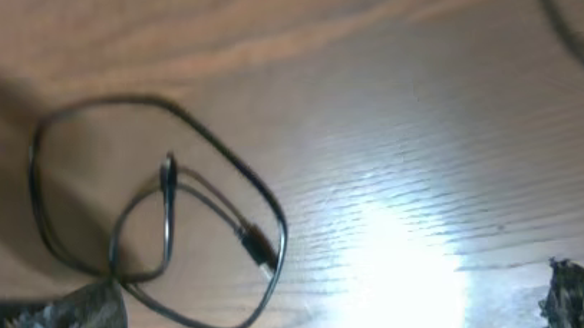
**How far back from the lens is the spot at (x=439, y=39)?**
I'd say 10.3 inches.

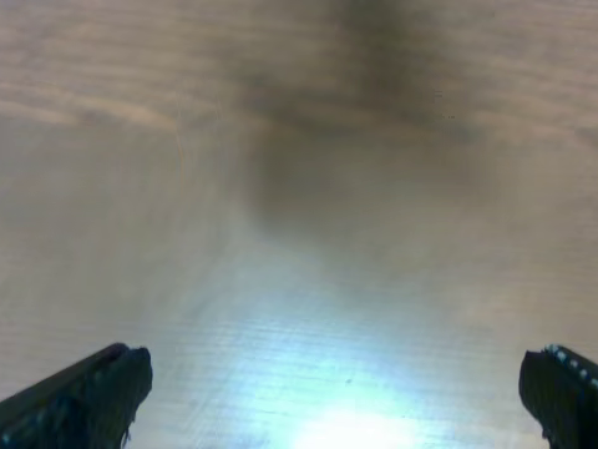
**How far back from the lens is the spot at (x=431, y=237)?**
I'd say 9.3 inches.

